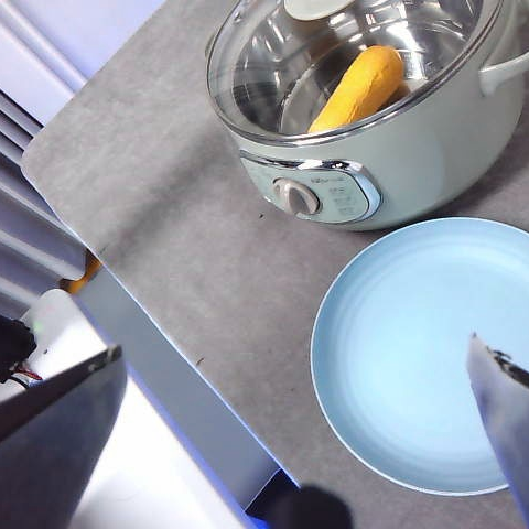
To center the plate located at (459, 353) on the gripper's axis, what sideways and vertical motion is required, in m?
Right: 0.114 metres; down: 0.118 metres
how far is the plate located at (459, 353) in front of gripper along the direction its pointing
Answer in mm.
196 millimetres
